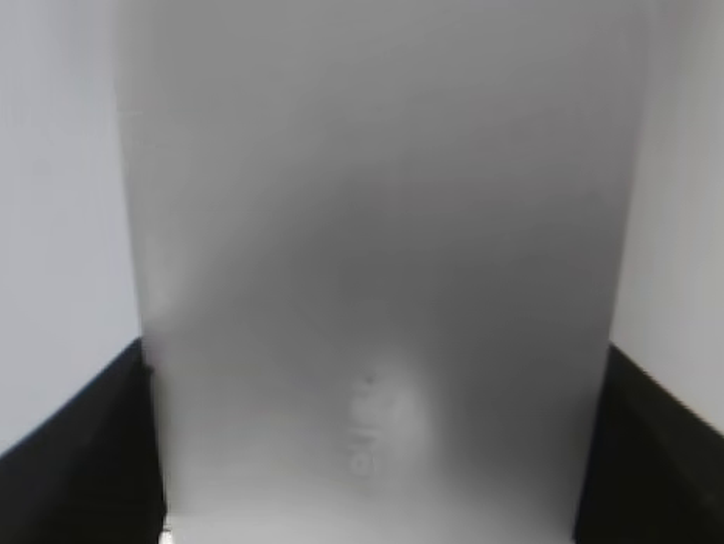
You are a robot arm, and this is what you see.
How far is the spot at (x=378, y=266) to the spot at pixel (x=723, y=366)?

Roughly 159 mm.

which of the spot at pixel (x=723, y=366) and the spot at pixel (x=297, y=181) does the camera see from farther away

The spot at pixel (x=723, y=366) sits farther back.

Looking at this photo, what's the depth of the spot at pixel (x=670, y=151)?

Somewhere near 191 mm.

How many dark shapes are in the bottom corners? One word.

Two

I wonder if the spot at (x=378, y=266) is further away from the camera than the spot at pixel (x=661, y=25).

Nope

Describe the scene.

A blurry, smooth grey surface fills most of the view, with paler grey areas on either side. Dark shapes sit in the lower left and lower right corners. A faint pale patch and small light marks show on the grey surface near the bottom.

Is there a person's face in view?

No, there isn't.

